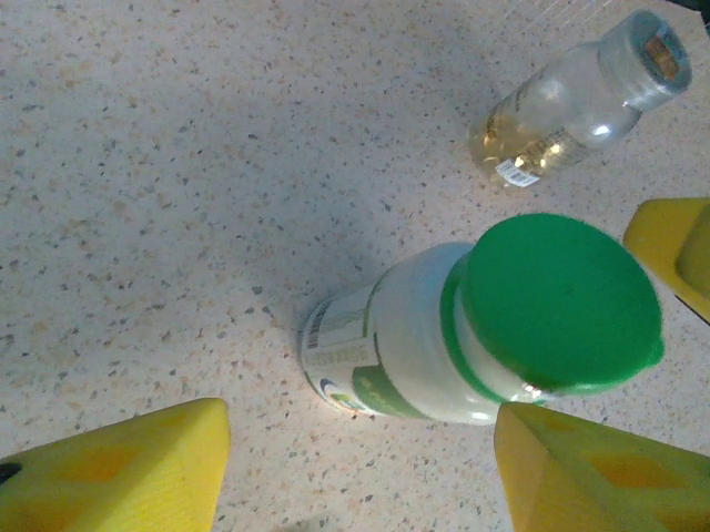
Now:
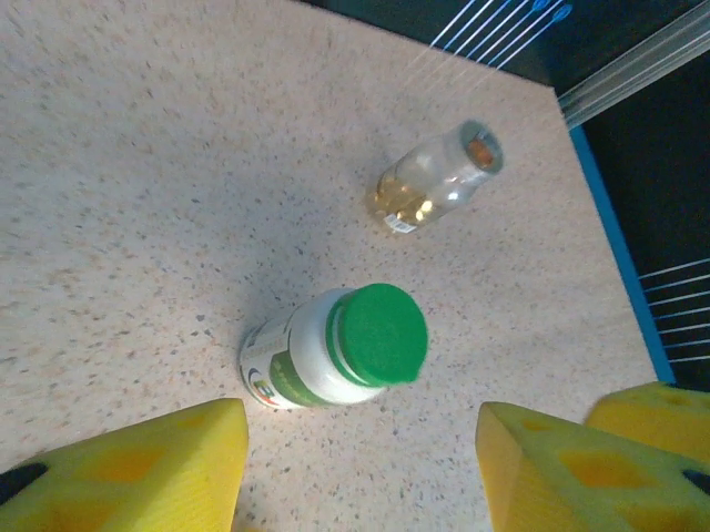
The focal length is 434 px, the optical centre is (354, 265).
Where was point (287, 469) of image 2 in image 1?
[369, 497]
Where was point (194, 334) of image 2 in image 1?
[249, 311]
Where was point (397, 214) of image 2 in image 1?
[516, 160]
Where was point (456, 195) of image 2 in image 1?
[608, 128]
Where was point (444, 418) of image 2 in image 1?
hidden
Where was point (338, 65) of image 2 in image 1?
out of view
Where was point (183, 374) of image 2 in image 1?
[234, 364]
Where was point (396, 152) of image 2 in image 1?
[507, 84]
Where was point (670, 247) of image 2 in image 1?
out of view
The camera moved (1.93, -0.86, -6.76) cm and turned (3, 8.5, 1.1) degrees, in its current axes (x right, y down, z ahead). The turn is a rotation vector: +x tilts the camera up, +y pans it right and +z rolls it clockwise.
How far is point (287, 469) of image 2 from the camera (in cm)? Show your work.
In image 1: (369, 497)
Lens distortion: small
With the camera's turn undone = (369, 497) rotated by (-3, -8.5, -1.1) degrees = (309, 529)
Parallax in y = 529 - 469 = 60 px
Pixels from centre = 529 - 265 = 264 px
Depth = (focal length * move down - pixels from centre * move ahead) / parallax = (434 * (-0.86) - 264 * (-6.76)) / 60 = (-373.24 - (-1784.64)) / 60 = 1411.4 / 60 = 23.5 cm
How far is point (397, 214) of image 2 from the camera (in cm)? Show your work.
In image 1: (516, 160)
Lens distortion: small
With the camera's turn undone = (516, 160) rotated by (-3, -8.5, -1.1) degrees = (443, 185)
Parallax in x = 443 - 397 = 46 px
Pixels from centre = 443 - 354 = 89 px
Depth = (focal length * move right - pixels from centre * move ahead) / parallax = (434 * 1.93 - 89 * (-6.76)) / 46 = (837.62 - (-601.64)) / 46 = 1439.26 / 46 = 31.3 cm
